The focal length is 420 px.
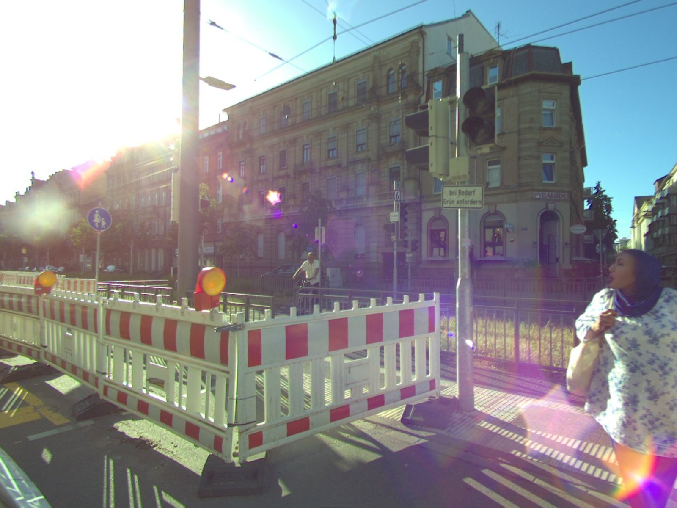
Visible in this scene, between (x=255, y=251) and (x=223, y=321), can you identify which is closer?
(x=223, y=321)

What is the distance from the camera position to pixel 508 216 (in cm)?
2757

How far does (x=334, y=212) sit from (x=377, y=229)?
485cm

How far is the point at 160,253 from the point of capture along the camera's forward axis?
196ft

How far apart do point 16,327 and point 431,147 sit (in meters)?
6.41

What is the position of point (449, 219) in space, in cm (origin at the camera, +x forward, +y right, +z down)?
(3027, 794, -239)

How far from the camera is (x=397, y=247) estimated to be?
110 feet

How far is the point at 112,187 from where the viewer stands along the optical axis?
232ft

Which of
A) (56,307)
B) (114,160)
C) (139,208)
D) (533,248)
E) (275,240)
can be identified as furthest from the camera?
(114,160)

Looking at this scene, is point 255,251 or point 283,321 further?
point 255,251

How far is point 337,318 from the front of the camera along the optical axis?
451 inches

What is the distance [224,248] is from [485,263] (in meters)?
23.7

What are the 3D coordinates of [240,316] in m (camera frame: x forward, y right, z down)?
(11.85, -2.75, 1.69)

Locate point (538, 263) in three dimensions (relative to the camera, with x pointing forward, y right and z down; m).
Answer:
(25.93, 12.28, 0.54)

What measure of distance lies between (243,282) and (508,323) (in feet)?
48.1

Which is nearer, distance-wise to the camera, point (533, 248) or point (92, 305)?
point (92, 305)

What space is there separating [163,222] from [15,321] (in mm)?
56129

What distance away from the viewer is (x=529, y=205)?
26627 millimetres

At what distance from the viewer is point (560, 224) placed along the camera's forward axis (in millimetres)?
26924

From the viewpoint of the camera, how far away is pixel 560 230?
1060 inches

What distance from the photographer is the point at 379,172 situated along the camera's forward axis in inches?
1361

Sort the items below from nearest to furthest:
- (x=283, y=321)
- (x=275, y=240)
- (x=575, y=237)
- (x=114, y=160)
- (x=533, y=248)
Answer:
(x=283, y=321) < (x=533, y=248) < (x=575, y=237) < (x=275, y=240) < (x=114, y=160)

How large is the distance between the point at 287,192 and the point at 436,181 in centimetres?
1614
